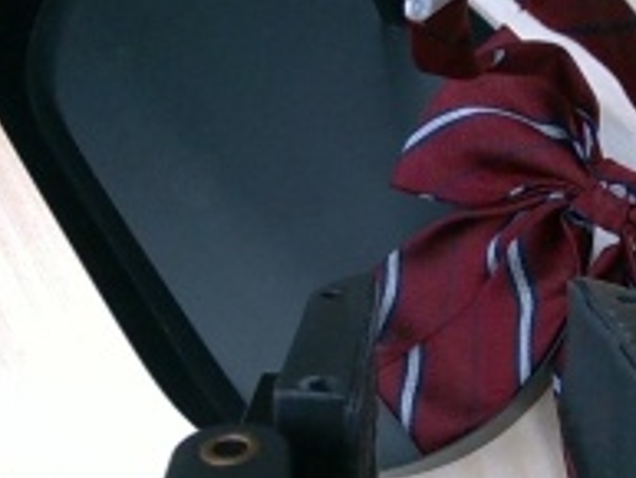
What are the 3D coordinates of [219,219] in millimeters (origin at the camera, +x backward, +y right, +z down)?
(-275, -36, -7)

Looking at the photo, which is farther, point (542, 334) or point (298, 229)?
point (298, 229)

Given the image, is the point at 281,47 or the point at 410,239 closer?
the point at 410,239

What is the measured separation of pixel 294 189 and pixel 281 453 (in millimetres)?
203

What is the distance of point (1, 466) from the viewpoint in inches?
10.69

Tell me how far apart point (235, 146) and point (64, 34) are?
11.0cm

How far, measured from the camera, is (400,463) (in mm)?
214

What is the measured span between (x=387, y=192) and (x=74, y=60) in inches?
6.38

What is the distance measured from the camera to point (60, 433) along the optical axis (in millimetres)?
268

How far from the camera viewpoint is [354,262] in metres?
0.249

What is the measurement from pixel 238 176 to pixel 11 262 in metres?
0.103

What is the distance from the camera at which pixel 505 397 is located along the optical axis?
0.200 m

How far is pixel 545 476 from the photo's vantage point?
0.673ft

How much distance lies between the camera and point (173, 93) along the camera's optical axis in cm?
30.5

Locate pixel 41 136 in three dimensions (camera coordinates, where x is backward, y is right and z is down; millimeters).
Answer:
(-318, -115, -42)

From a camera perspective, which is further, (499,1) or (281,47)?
(281,47)

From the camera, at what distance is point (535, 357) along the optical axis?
7.65 inches
